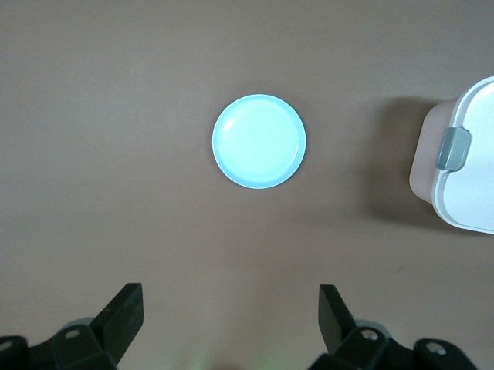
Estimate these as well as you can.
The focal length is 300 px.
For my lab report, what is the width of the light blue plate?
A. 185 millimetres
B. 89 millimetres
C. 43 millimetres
A.
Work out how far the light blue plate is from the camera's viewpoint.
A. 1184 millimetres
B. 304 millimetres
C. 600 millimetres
C.
